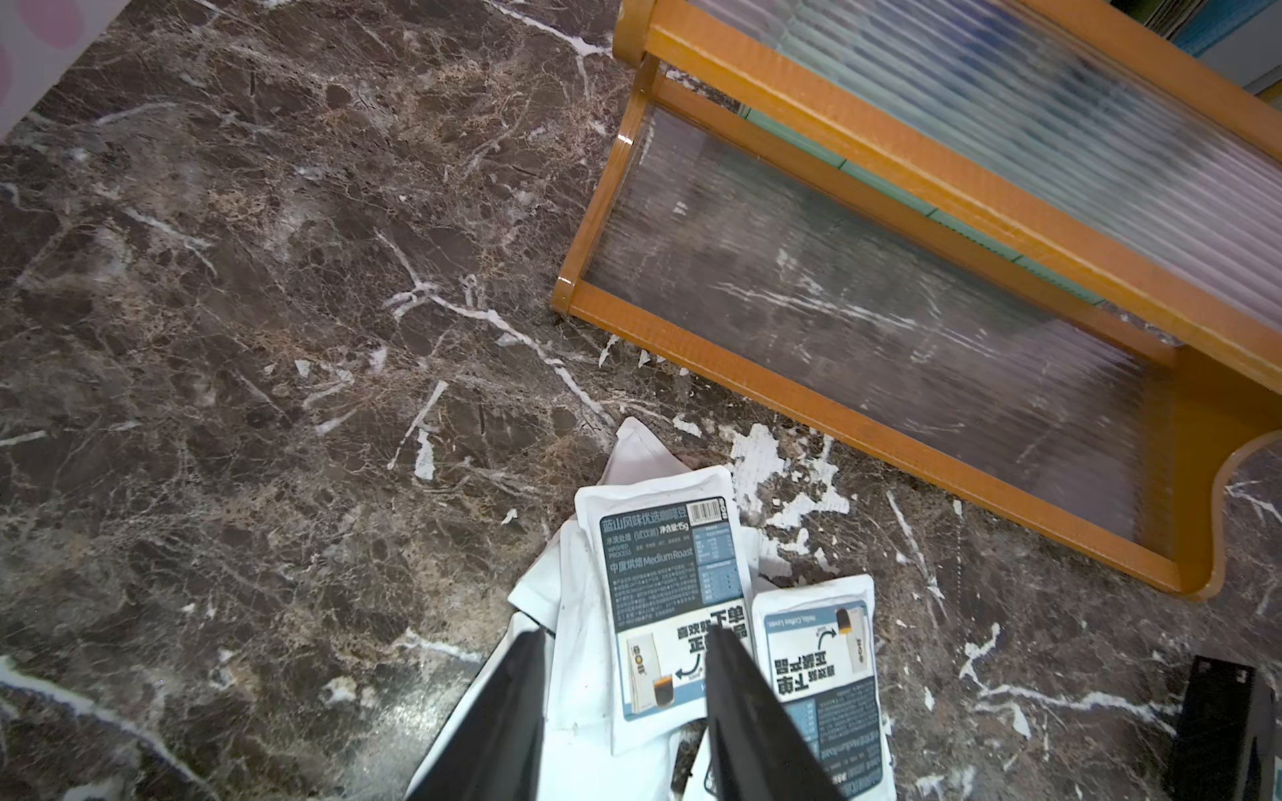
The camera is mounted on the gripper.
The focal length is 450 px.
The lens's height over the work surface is 10.9 inches.
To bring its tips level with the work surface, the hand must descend 6.9 inches.
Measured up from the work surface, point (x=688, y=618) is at 1.0 inches.
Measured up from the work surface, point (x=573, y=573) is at 0.6 inches.
